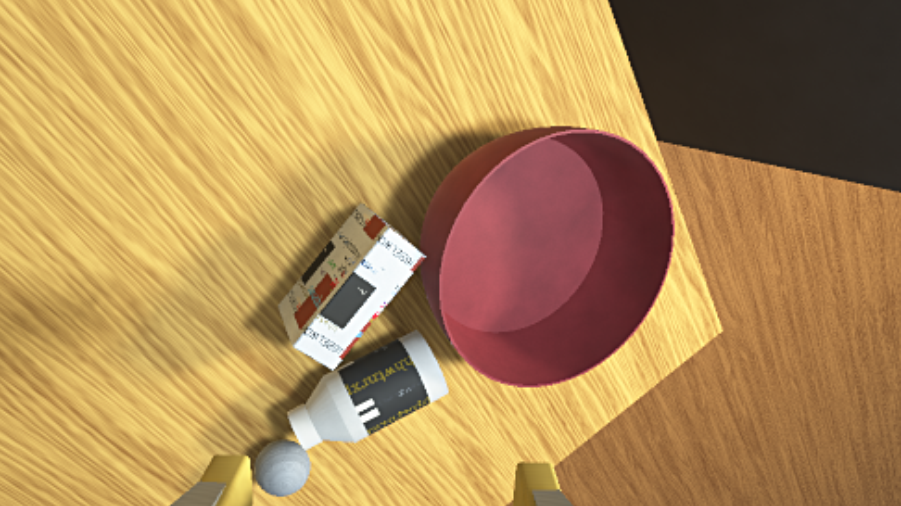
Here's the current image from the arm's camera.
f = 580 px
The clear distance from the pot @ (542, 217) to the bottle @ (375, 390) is 1.5 centimetres.
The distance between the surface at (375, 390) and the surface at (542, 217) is 17.9 centimetres.
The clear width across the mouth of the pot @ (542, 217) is 17.7 centimetres.
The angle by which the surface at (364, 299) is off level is 0 degrees.
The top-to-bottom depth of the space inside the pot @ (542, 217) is 6.5 centimetres.
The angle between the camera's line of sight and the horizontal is 60 degrees.
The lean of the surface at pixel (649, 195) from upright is 4 degrees.
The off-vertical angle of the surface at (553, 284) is 90 degrees.
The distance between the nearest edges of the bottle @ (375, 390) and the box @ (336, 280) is 2.8 centimetres.
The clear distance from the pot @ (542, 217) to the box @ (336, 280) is 0.6 centimetres.
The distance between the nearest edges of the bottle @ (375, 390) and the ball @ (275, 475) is 0.6 centimetres.
